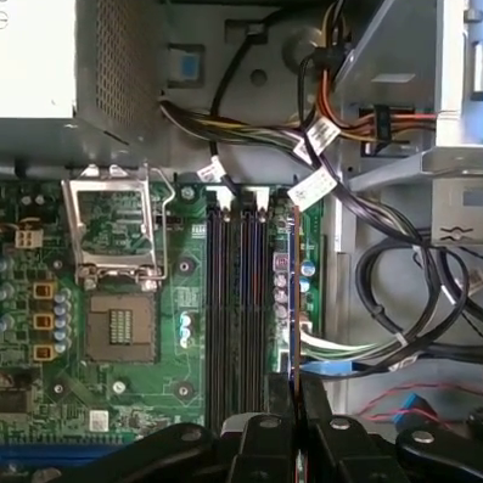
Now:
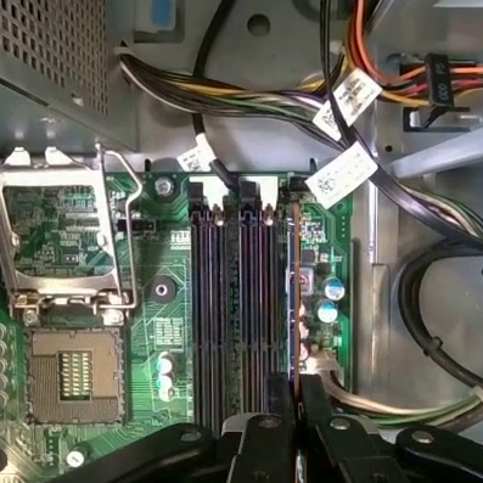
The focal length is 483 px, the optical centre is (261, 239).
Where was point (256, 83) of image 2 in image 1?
[255, 119]
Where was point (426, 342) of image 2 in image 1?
[373, 308]
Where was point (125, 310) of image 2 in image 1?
[158, 281]
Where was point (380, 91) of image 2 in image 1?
[339, 132]
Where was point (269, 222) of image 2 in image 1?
[262, 219]
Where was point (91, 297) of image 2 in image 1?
[135, 270]
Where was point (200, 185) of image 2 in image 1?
[214, 192]
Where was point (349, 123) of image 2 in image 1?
[318, 153]
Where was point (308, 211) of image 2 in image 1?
[290, 212]
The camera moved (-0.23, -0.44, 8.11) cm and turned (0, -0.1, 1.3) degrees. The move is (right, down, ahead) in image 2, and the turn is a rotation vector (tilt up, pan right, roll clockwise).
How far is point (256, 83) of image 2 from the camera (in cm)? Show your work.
Same point in image 1: (255, 119)
Lens distortion: small
Without the rotation = (255, 119) rotated by (0, 0.1, -1.3) degrees = (253, 119)
Parallax in y = 119 − 83 = 36 px
Pixels from centre = 119 − 239 = -120 px
Depth = (focal length × move down − pixels from centre × move ahead) ÷ parallax = (483 × (-0.44) − (-120) × 8.11) ÷ 36 = (-212.52 − (-973.2)) ÷ 36 = 760.68 ÷ 36 = 21.1 cm
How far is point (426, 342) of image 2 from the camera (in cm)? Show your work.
Same point in image 1: (373, 308)
Lens distortion: small
Without the rotation = (373, 308) rotated by (0, 0.1, -1.3) degrees = (375, 305)
Parallax in x = 375 − 426 = -51 px
Pixels from centre = 375 − 261 = 114 px
Depth = (focal length × move right − pixels from centre × move ahead) ÷ parallax = (483 × (-0.23) − 114 × 8.11) ÷ (-51) = (-111.09 − 924.54) ÷ (-51) = -1035.63 ÷ (-51) = 20.3 cm
